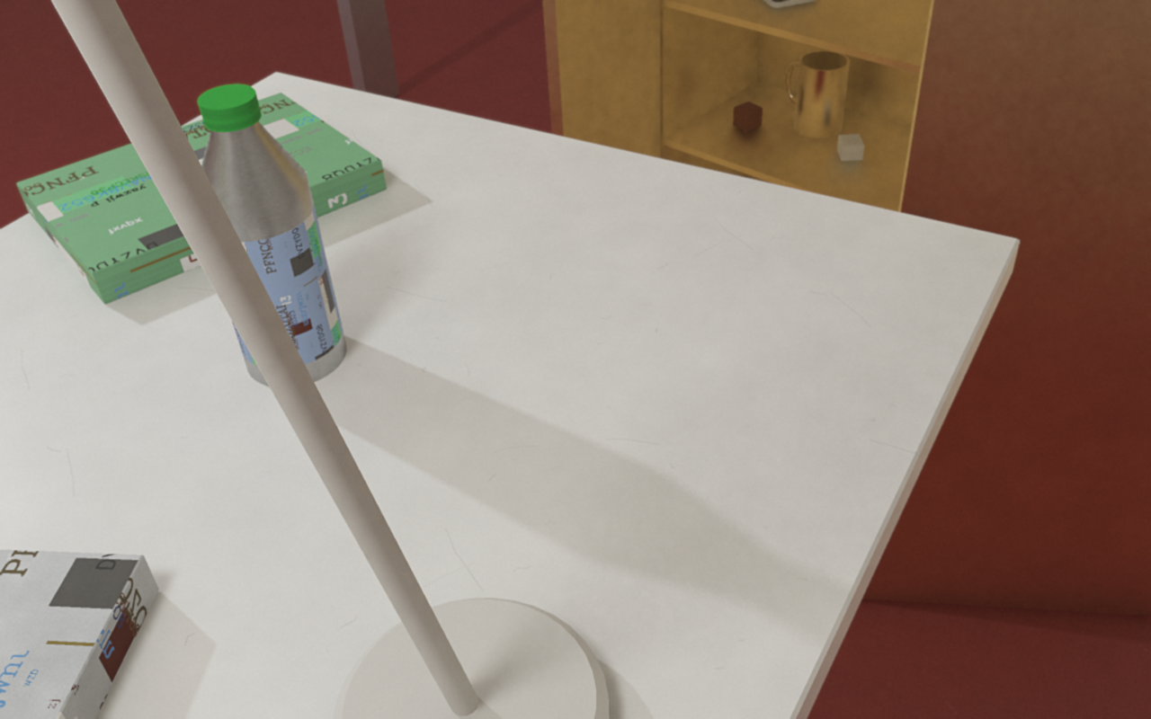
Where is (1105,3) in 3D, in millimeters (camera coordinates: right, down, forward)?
(485, -326, 995)

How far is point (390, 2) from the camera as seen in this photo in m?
3.484

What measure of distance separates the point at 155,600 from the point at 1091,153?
0.967 meters

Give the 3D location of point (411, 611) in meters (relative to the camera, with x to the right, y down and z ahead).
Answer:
(-0.060, 0.092, 0.398)

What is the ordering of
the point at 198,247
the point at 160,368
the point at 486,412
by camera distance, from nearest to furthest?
the point at 198,247 < the point at 486,412 < the point at 160,368

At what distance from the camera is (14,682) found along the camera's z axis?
466 mm

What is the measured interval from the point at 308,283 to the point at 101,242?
21.6 cm

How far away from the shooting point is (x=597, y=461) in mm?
592

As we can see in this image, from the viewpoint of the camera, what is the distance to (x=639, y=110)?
61.31 inches

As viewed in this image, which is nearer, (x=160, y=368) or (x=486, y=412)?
(x=486, y=412)

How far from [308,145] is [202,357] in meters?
0.231

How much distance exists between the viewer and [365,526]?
36.2cm

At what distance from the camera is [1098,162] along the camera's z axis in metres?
1.093

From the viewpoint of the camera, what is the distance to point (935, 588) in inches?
59.77

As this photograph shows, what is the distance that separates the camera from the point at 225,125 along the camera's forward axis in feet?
1.849

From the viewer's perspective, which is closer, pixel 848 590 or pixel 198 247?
pixel 198 247

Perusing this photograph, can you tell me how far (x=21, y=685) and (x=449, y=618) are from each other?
0.183 meters

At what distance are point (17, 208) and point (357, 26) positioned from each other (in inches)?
36.14

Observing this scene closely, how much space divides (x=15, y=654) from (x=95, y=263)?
0.322m

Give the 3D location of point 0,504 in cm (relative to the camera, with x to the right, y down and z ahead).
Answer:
(-31.1, 7.9, 58.9)

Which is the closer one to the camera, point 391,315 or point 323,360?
point 323,360

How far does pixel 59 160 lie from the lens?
2.742 meters

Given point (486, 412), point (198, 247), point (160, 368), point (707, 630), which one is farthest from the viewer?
point (160, 368)
